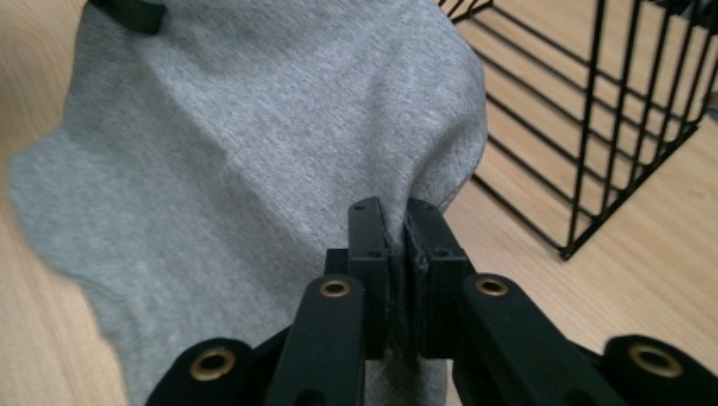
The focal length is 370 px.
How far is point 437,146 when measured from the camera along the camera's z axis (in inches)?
4.25

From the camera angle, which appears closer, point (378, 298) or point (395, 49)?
point (378, 298)

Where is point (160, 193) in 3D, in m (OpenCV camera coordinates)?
(-0.101, -0.005, 0.187)

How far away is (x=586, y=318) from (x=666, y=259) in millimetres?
66

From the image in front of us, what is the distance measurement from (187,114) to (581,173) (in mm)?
190

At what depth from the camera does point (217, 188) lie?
0.162 meters

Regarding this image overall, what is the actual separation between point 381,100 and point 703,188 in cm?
23.9

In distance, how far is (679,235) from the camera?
0.700 feet

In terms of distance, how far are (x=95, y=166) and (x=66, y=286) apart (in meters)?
0.065

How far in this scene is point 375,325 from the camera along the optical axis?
0.076 meters

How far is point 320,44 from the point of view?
0.157 meters

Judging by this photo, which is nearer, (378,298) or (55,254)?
(378,298)

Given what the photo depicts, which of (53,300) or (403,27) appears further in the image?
(53,300)

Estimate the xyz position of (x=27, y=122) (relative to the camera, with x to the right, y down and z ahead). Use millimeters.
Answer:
(-216, -52, 239)

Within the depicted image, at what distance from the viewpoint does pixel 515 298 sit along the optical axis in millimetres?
65

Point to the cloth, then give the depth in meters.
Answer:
(254, 159), 0.141 meters

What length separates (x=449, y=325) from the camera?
7.6 centimetres

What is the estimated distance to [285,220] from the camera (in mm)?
124
